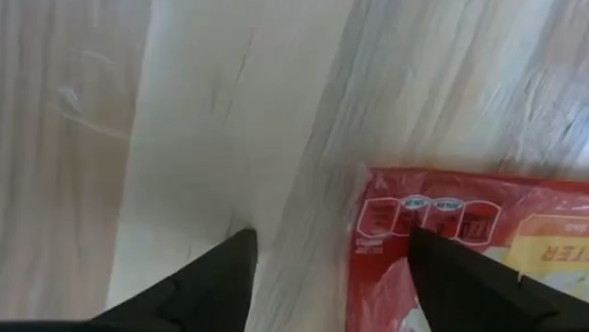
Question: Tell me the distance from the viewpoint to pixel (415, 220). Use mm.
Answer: 108 millimeters

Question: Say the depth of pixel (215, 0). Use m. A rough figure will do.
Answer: 0.08 meters

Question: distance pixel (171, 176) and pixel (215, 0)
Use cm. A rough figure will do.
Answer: 4 centimeters

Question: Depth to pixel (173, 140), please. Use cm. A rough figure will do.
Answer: 9 centimeters

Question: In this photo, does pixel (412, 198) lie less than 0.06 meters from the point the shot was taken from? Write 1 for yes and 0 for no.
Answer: 0

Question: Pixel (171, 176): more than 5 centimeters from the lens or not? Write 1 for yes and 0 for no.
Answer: 1

